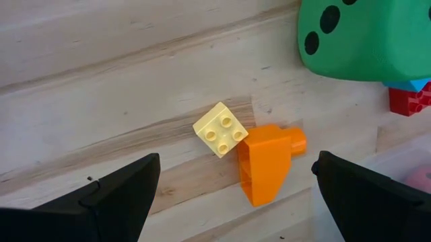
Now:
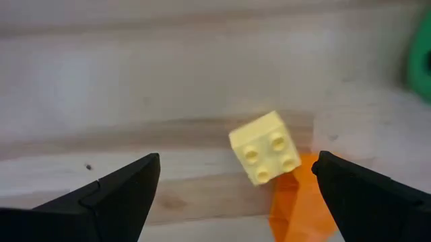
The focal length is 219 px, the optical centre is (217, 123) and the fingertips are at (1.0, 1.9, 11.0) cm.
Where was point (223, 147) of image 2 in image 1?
[193, 136]
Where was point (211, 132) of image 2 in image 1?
[179, 127]
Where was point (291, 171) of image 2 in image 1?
[243, 140]
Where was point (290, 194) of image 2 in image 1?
[248, 158]
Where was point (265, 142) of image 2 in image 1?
[218, 123]
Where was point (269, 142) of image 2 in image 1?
[220, 122]
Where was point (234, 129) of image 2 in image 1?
[196, 121]
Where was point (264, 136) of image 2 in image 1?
[216, 119]
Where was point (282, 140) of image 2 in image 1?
[229, 119]
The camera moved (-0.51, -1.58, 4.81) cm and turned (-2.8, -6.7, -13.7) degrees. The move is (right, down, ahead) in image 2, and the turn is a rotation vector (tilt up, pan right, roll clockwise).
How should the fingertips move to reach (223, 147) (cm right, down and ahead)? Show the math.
In image 1: (193, 136)
Lens distortion: small
With the camera's turn undone = (193, 136) rotated by (2.8, 6.7, 13.7) degrees = (217, 122)
Shift in y = 122 - 147 = -25 px
Pixels from centre = 122 - 123 = -1 px
Depth = (focal length · move down - pixels from centre · move ahead) / shift = (219 · (-1.58) - (-1) · 4.81) / (-25) = (-346.02 - (-4.81)) / (-25) = -341.21 / (-25) = 13.6 cm
Right of the camera = (x - centre x) · depth / focal length = (223 - 217) · 13.6 / 219 = 0.4 cm
Down from the camera = (y - centre y) · depth / focal length = (147 - 123) · 13.6 / 219 = 1.5 cm
From the fingertips = (right, down, depth) - fingertips = (0.4, 1.5, 13.6) - (1.0, 1.9, 11.0) = (-0.6, -0.4, 2.6) cm
Is that point where the fingertips would close? no
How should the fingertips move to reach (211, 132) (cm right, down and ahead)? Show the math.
In image 1: (179, 127)
Lens distortion: small
With the camera's turn undone = (179, 127) rotated by (2.8, 6.7, 13.7) degrees = (206, 110)
Shift in y = 110 - 132 = -22 px
Pixels from centre = 110 - 123 = -13 px
Depth = (focal length · move down - pixels from centre · move ahead) / shift = (219 · (-1.58) - (-13) · 4.81) / (-22) = (-346.02 - (-62.53)) / (-22) = -283.49 / (-22) = 12.9 cm
Right of the camera = (x - centre x) · depth / focal length = (211 - 217) · 12.9 / 219 = -0.4 cm
Down from the camera = (y - centre y) · depth / focal length = (132 - 123) · 12.9 / 219 = 0.5 cm
From the fingertips = (right, down, depth) - fingertips = (-0.4, 0.5, 12.9) - (1.0, 1.9, 11.0) = (-1.4, -1.4, 1.9) cm
Is that point where the fingertips would close? no
